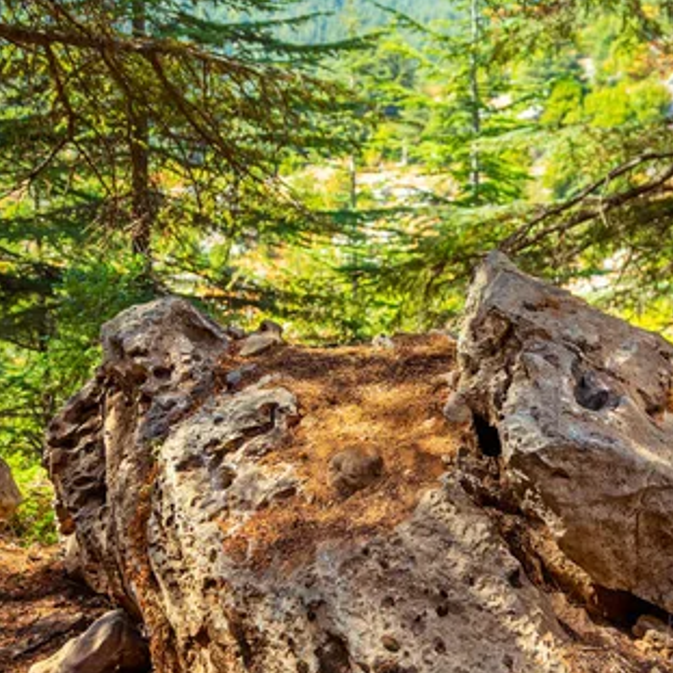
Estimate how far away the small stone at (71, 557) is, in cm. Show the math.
Opposite edges: (70, 534), (74, 577)
Physical size: about 18.9 cm
Apparent size = sqrt((74 - 70)^2 + (577 - 534)^2) = 43 px
Focal length: about 760 px
Depth = focal length * physical size / apparent size = 760 * 18.9 / 43 = 334.0 cm
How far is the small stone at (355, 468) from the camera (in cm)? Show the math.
Opposite edges: (327, 470), (383, 470)
Physical size: about 19.6 cm
Apparent size = 383 - 327 = 56 px
Depth = focal length * physical size / apparent size = 760 * 19.6 / 56 = 266.0 cm
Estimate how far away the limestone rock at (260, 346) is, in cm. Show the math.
Opposite edges: (238, 348), (282, 340)
Physical size: about 21.1 cm
Apparent size = sqrt((282 - 238)^2 + (348 - 340)^2) = 45 px
Depth = focal length * physical size / apparent size = 760 * 21.1 / 45 = 356.4 cm
